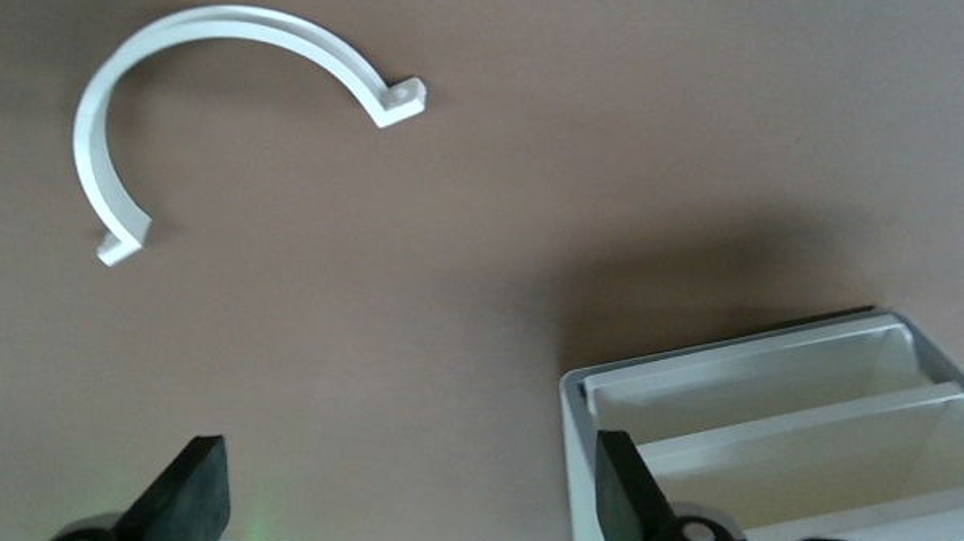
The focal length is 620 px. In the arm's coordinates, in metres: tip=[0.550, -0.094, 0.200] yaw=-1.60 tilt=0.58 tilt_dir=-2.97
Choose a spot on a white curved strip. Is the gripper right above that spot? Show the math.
White curved strip: pixel (227, 21)
Where the gripper would land: (384, 113)
Gap right in the image ≈ -0.067 m
Gap up in the image ≈ 0.047 m
Image right, in the arm's axes = (cos(yaw), sin(yaw)) = (cos(-1.60), sin(-1.60)) = (-0.029, -1.000)
Image up, in the arm's axes = (-sin(yaw), cos(yaw)) = (1.000, -0.029)
Move = gap right × image right + gap up × image up = -0.067 × (-0.029, -1.000) + 0.047 × (1.000, -0.029) = (0.049, 0.066) m
New position = tip + move = (0.550, -0.094) + (0.049, 0.066) = (0.599, -0.028) m
Length of the move = √(0.049² + 0.066²) = 0.082 m
Lined up (within 0.02 m)? 0.082 ≥ 0.02, so no
